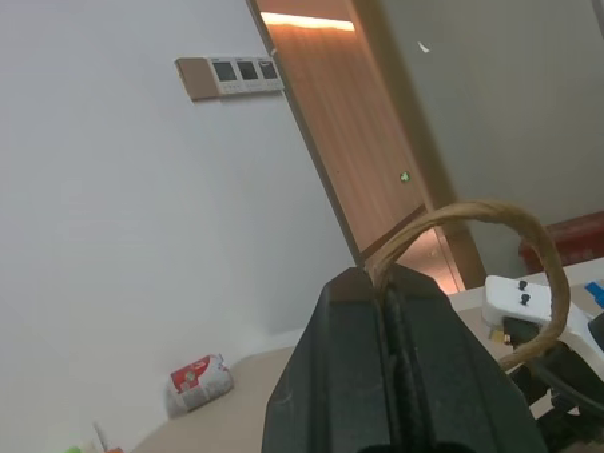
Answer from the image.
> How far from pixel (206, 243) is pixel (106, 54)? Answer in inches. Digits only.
14.6
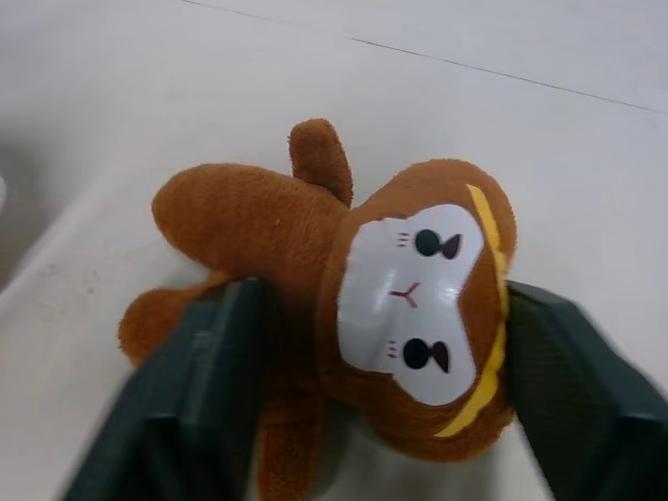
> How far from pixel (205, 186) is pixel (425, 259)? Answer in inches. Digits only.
2.2
